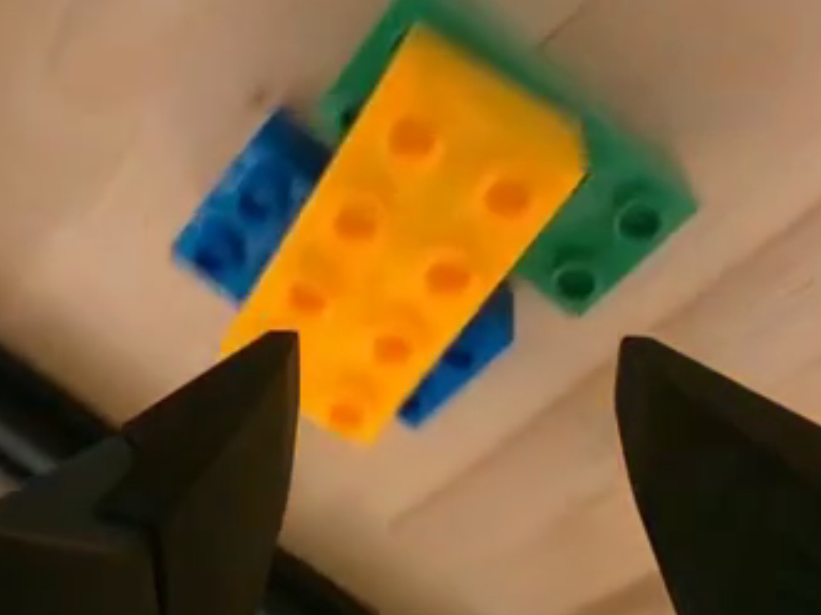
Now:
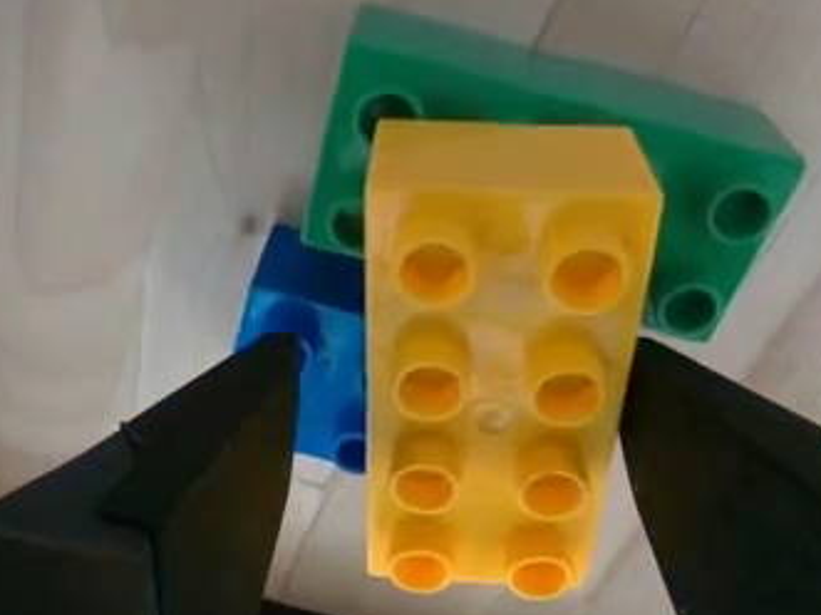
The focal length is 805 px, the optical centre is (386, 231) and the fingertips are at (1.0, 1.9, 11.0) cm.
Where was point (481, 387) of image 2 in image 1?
[388, 246]
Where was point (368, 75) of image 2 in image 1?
[410, 15]
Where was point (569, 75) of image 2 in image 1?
[559, 75]
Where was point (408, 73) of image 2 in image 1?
[442, 24]
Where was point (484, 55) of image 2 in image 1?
[504, 33]
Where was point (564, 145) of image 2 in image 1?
[532, 110]
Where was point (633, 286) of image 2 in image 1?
[533, 223]
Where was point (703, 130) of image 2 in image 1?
[637, 153]
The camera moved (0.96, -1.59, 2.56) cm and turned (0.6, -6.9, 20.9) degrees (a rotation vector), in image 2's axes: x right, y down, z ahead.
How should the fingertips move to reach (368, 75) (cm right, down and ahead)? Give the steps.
In image 1: (410, 15)
Lens distortion: small
Without the rotation = (410, 15) rotated by (-0.6, 6.9, -20.9) degrees = (428, 11)
Disparity in y = 11 - 75 = -64 px
Pixels from centre = 11 - 231 = -220 px
Depth = (focal length * move down - pixels from centre * move ahead) / disparity = (805 * (-1.59) - (-220) * 2.56) / (-64) = (-1279.95 - (-563.2)) / (-64) = -716.75 / (-64) = 11.2 cm
Right of the camera = (x - centre x) * depth / focal length = (368 - 386) * 11.2 / 805 = -0.3 cm
Down from the camera = (y - centre y) * depth / focal length = (75 - 231) * 11.2 / 805 = -2.2 cm
Offset = (right, down, depth) - fingertips = (-0.3, -2.2, 11.2) - (1.0, 1.9, 11.0) = (-1.3, -4.1, 0.2) cm
Between the fingers? no
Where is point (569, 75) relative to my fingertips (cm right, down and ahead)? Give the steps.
In image 1: (559, 75)
Lens distortion: small
Without the rotation = (559, 75) rotated by (-0.6, 6.9, -20.9) degrees = (592, 9)
Disparity in y = 9 - 75 = -66 px
Pixels from centre = 9 - 231 = -222 px
Depth = (focal length * move down - pixels from centre * move ahead) / disparity = (805 * (-1.59) - (-222) * 2.56) / (-66) = (-1279.95 - (-568.32)) / (-66) = -711.63 / (-66) = 10.8 cm
Right of the camera = (x - centre x) * depth / focal length = (569 - 386) * 10.8 / 805 = 2.5 cm
Down from the camera = (y - centre y) * depth / focal length = (75 - 231) * 10.8 / 805 = -2.1 cm
Offset = (right, down, depth) - fingertips = (2.5, -2.1, 10.8) - (1.0, 1.9, 11.0) = (1.5, -4.0, -0.2) cm
Between the fingers? no
